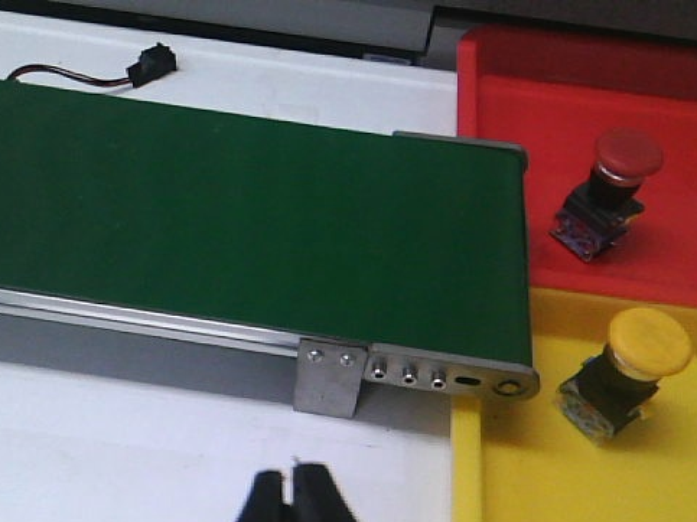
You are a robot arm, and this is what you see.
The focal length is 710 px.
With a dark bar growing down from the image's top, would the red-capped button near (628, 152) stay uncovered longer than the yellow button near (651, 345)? No
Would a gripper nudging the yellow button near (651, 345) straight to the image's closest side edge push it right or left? Right
